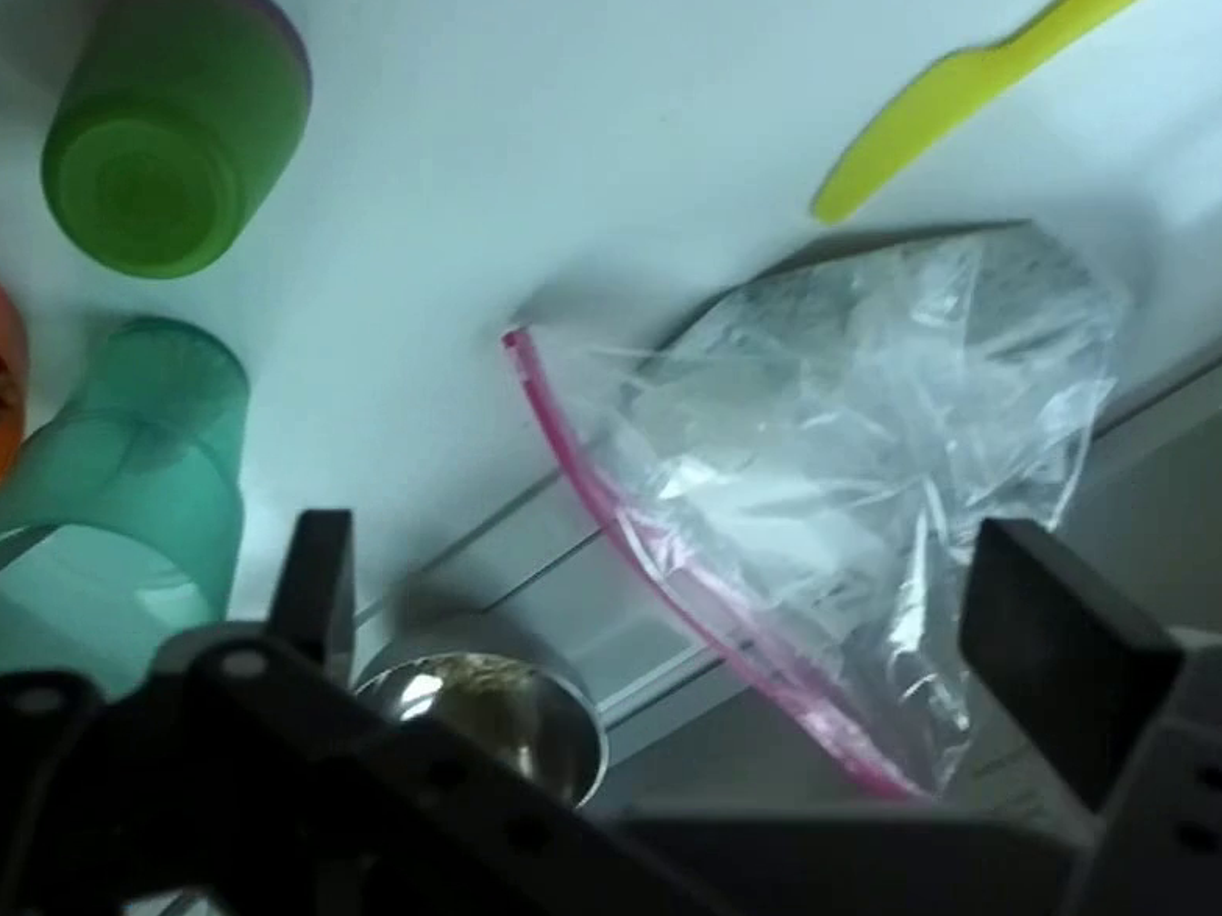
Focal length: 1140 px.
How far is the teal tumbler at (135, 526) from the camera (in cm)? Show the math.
True span ≈ 8.4 cm
Opposite edges: (17, 457), (231, 583)
Span in pixels = sqrt((231 - 17)^2 + (583 - 457)^2) = 248 px
Depth = focal length * true span / span in pixels = 1140 * 8.4 / 248 = 38.6 cm
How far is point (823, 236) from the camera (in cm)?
42.8
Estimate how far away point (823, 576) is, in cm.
43.7
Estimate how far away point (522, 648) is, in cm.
49.5
